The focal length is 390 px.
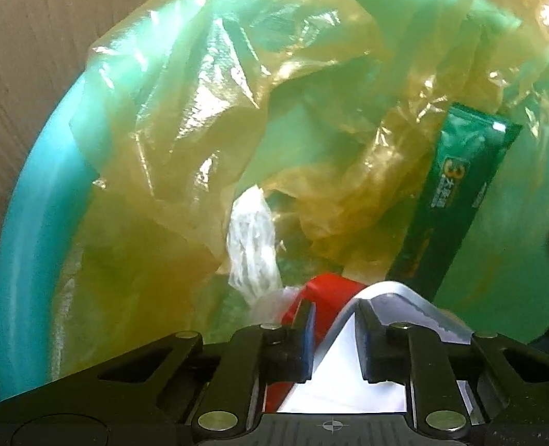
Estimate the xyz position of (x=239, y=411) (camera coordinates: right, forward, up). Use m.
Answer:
(-0.007, 0.064, -0.034)

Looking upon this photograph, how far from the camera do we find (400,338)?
0.096 meters

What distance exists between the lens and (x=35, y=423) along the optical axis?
0.056 meters

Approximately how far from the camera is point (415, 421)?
5.9cm

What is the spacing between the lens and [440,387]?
0.221 feet

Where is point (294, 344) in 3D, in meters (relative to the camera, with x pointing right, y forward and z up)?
(0.005, 0.100, -0.033)

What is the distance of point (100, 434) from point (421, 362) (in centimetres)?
6.9

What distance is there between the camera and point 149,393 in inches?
2.65

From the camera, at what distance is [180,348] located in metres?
0.087

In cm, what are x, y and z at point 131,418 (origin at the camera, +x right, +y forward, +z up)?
(-2.7, 5.9, -3.5)

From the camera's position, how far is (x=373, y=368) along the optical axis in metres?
0.097

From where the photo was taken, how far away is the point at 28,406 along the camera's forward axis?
60mm

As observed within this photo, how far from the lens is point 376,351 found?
98 millimetres
